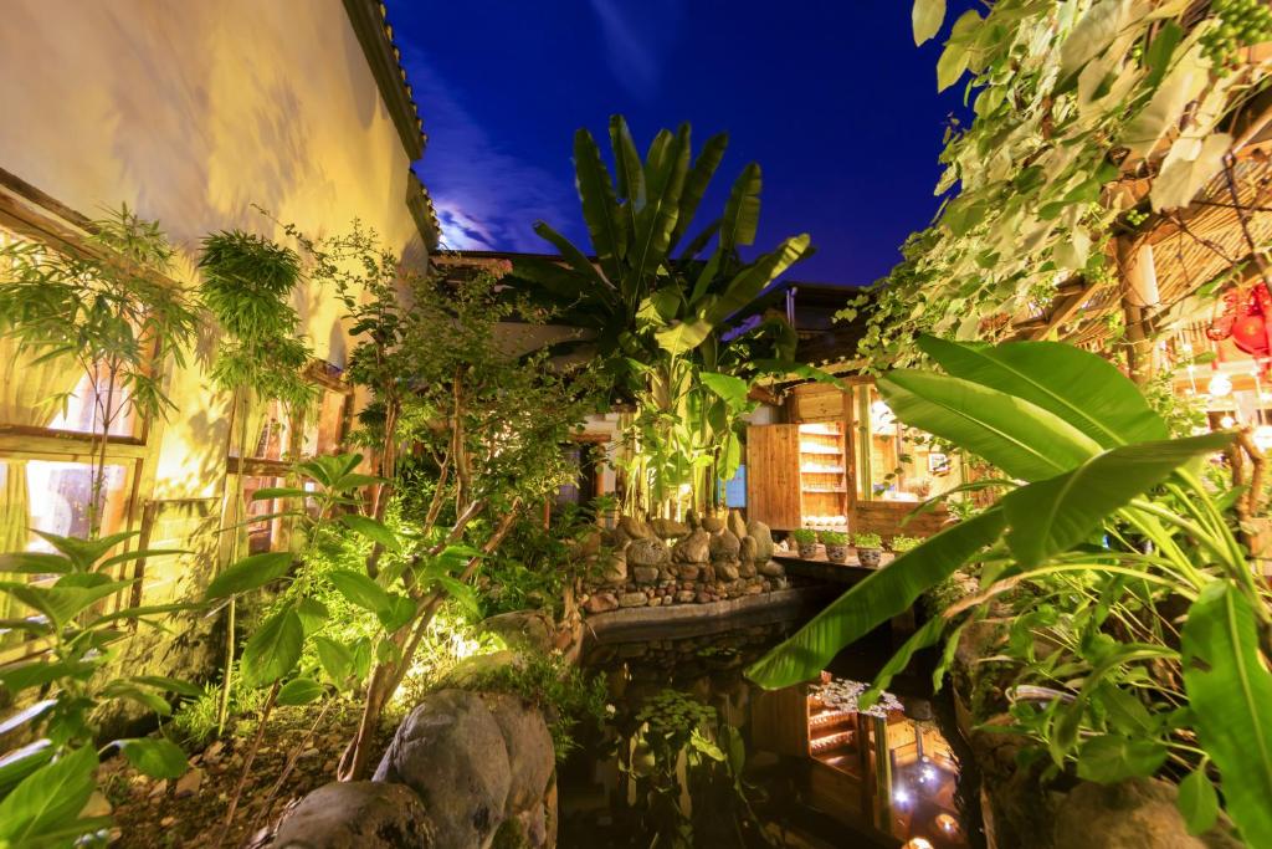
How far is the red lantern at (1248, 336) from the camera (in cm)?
224.0
